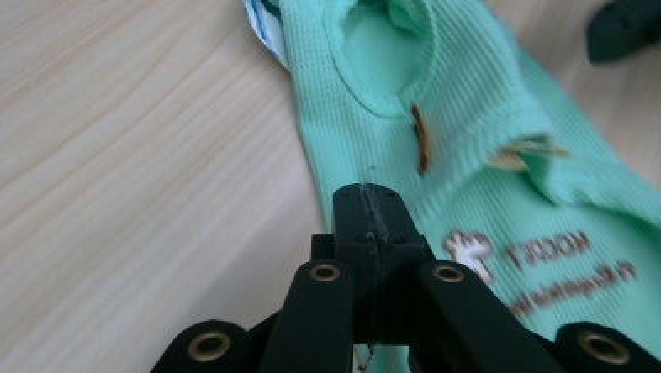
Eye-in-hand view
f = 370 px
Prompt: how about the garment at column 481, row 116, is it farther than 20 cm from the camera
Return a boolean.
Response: False

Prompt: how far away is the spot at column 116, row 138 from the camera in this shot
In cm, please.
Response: 15.8 cm

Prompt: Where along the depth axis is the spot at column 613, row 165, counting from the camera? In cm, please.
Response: 17.5 cm

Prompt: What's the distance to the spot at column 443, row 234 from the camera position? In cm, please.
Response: 15.2 cm

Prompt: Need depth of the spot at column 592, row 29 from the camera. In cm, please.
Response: 15.1 cm

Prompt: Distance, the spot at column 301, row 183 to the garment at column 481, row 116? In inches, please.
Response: 3.1 in

